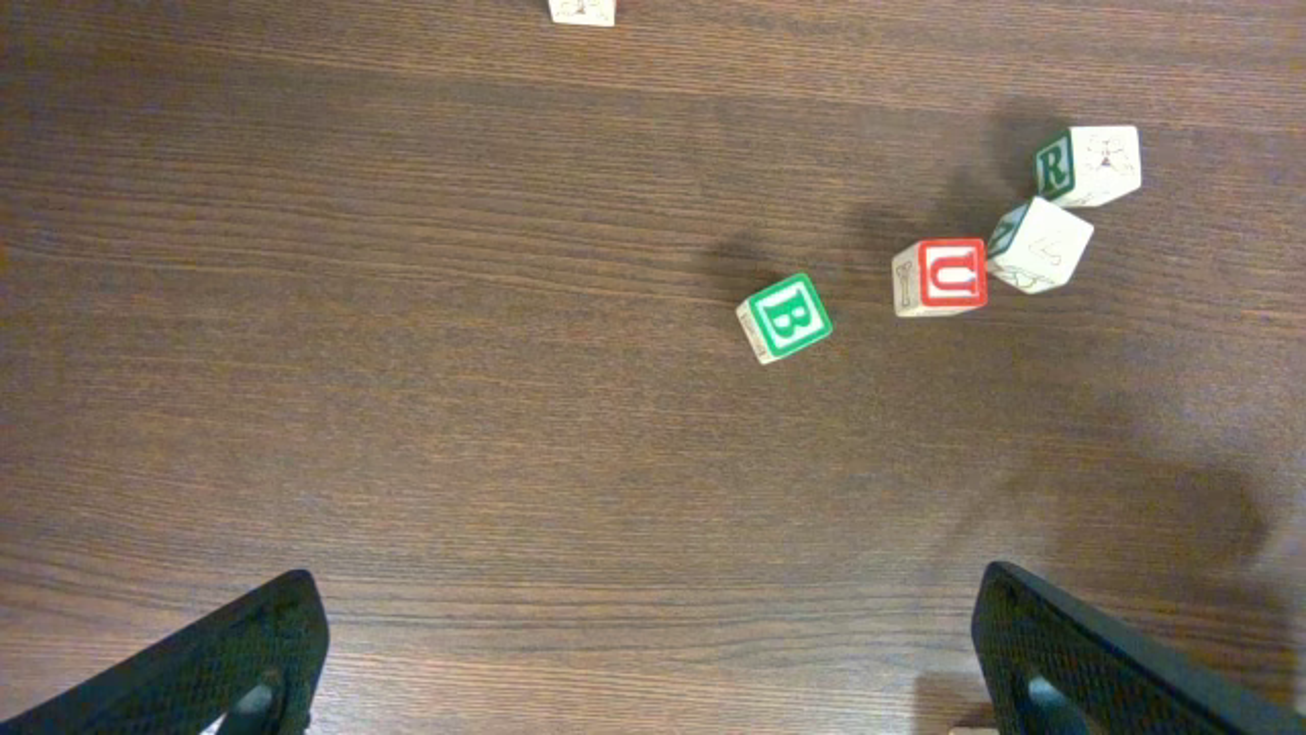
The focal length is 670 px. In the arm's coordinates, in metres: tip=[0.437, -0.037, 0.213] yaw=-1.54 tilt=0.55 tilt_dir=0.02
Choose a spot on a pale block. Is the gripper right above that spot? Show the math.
Pale block: pixel (1086, 162)
Going straight down, the gripper lands at: (646, 485)
Error right in the picture ≈ 0.199 m
Error up in the picture ≈ 0.149 m
Picture right, in the arm's axes = (cos(yaw), sin(yaw)) = (cos(-1.54), sin(-1.54)) = (0.031, -1.000)
Picture up, in the arm's axes = (-sin(yaw), cos(yaw)) = (1.000, 0.031)
Move = error right × picture right + error up × picture up = 0.199 × (0.031, -1.000) + 0.149 × (1.000, 0.031) = (0.155, -0.194) m
Target = tip + move = (0.437, -0.037) + (0.155, -0.194) = (0.592, -0.231) m
Length of the move = √(0.155² + (-0.194)²) = 0.248 m
Lined up (within 0.02 m)? 0.248 ≥ 0.02, so no
